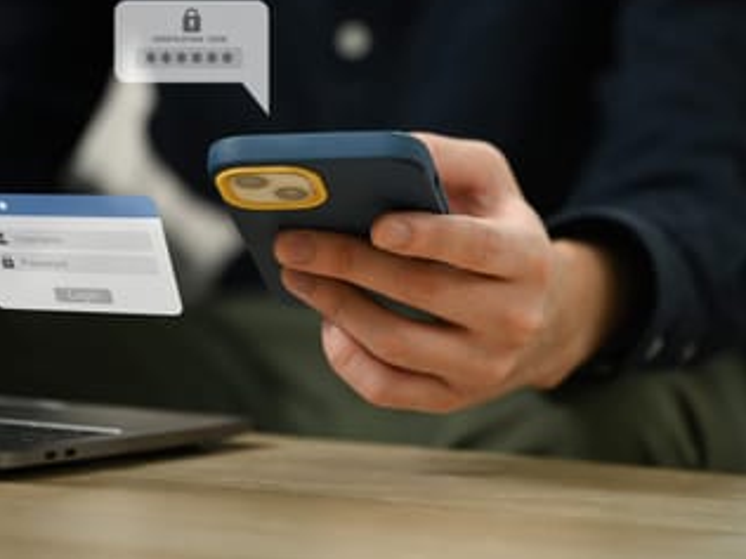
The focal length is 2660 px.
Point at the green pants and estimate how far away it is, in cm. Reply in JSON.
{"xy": [317, 402], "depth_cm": 123.1}
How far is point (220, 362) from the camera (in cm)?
124.7
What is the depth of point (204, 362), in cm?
124.4
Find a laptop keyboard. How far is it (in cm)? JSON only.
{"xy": [34, 435], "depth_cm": 102.6}
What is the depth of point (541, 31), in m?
1.257
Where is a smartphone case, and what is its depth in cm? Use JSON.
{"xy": [343, 175], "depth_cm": 91.2}
